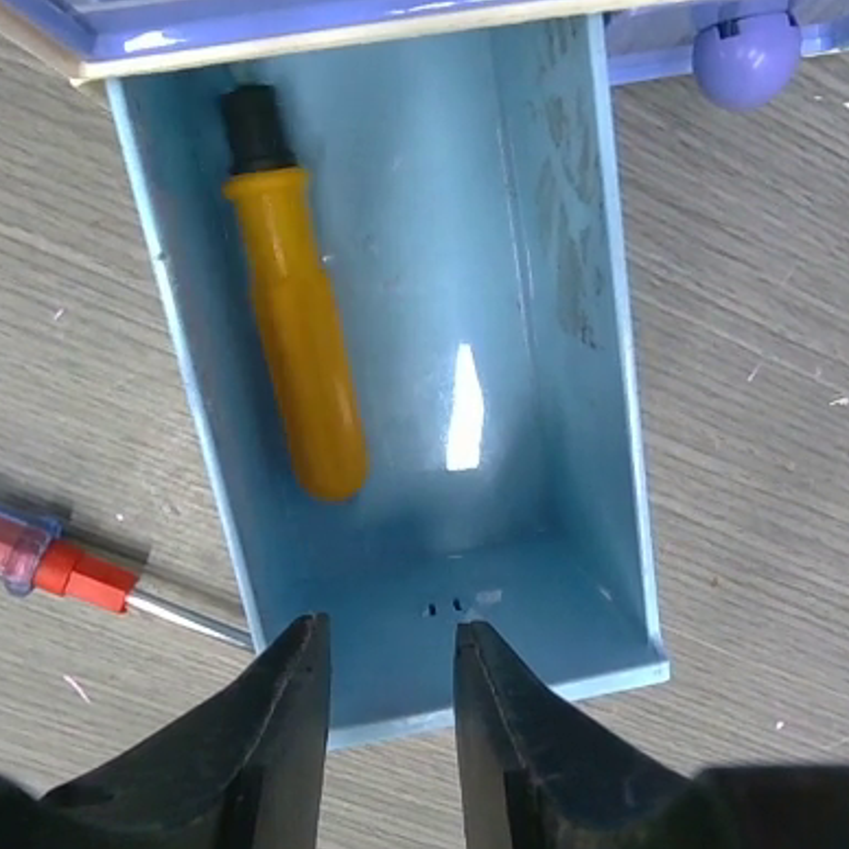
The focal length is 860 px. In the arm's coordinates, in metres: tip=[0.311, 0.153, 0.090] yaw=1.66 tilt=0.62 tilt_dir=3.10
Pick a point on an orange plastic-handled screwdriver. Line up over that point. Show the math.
Orange plastic-handled screwdriver: at (294, 298)
Going straight down, the gripper lands at: (367, 529)
Error right in the picture ≈ -0.016 m
Error up in the picture ≈ 0.058 m
Picture right, in the arm's axes = (cos(yaw), sin(yaw)) = (cos(1.66), sin(1.66)) = (-0.089, 0.996)
Picture up, in the arm's axes = (-sin(yaw), cos(yaw)) = (-0.996, -0.089)
Move = error right × picture right + error up × picture up = -0.016 × (-0.089, 0.996) + 0.058 × (-0.996, -0.089) = (-0.056, -0.021) m
Target = tip + move = (0.311, 0.153) + (-0.056, -0.021) = (0.255, 0.132) m
Length of the move = √((-0.056)² + (-0.021)²) = 0.060 m
Already lined up (within 0.02 m)? 0.060 ≥ 0.02, so no
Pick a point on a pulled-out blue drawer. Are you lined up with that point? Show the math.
Pulled-out blue drawer: at (454, 152)
Going straight down, the gripper lands at: (367, 529)
Error right in the picture ≈ 0.020 m
Error up in the picture ≈ 0.090 m
Picture right, in the arm's axes = (cos(yaw), sin(yaw)) = (cos(1.66), sin(1.66)) = (-0.089, 0.996)
Picture up, in the arm's axes = (-sin(yaw), cos(yaw)) = (-0.996, -0.089)
Move = error right × picture right + error up × picture up = 0.020 × (-0.089, 0.996) + 0.090 × (-0.996, -0.089) = (-0.091, 0.012) m
Target = tip + move = (0.311, 0.153) + (-0.091, 0.012) = (0.220, 0.165) m
Length of the move = √((-0.091)² + 0.012²) = 0.092 m
Lined up (within 0.02 m)? 0.092 ≥ 0.02, so no
